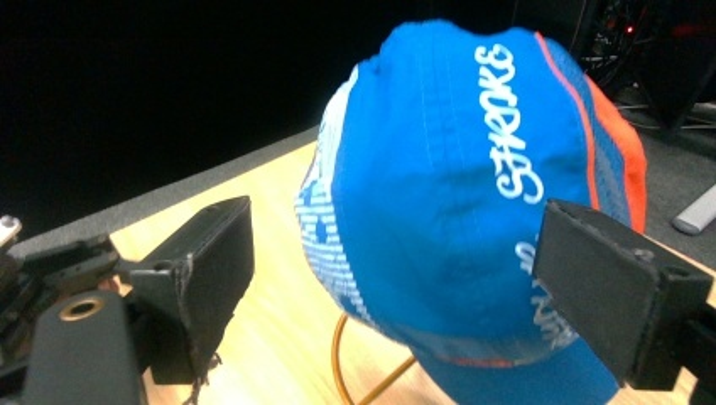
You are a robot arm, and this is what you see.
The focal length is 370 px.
> I'd like to know the distance between point [161, 90] and point [710, 108]. In inches, please. No need to be exact.
85 in
> How far is point [54, 85] from me, looking through this camera, in inches? No need to be exact.
39 in
> Point [130, 127]: how much farther than point [458, 216], in inches? No need to be exact.
41 in
> what is distance of point [710, 108] to the camera
In inches, please. No need to be exact.
62 in
> I need to know which of point [617, 66] and point [161, 90] is farther from the camera.
point [617, 66]
> So how far away from us is point [686, 37] in this picture, in inches? No need to be exact.
51 in
> Please estimate how far point [686, 37] lies from point [458, 216]. In inches, please. No need to be exact.
68 in
